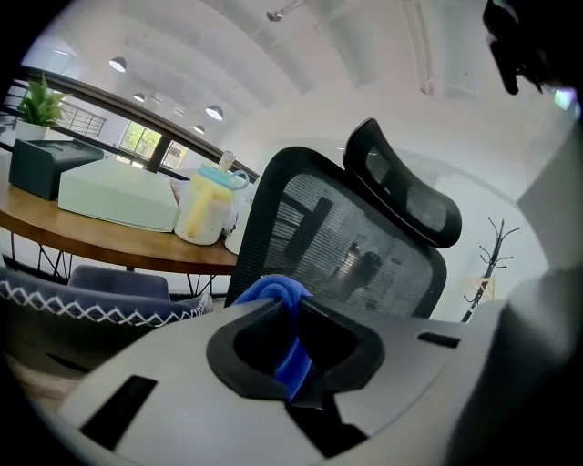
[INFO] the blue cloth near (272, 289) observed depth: 0.102 metres
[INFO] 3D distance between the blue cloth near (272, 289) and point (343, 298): 0.172 metres
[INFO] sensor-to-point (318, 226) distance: 0.207 metres
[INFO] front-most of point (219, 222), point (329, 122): point (219, 222)
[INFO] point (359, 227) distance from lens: 0.223 metres
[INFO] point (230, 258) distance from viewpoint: 0.301 metres
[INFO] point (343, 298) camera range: 0.216 metres
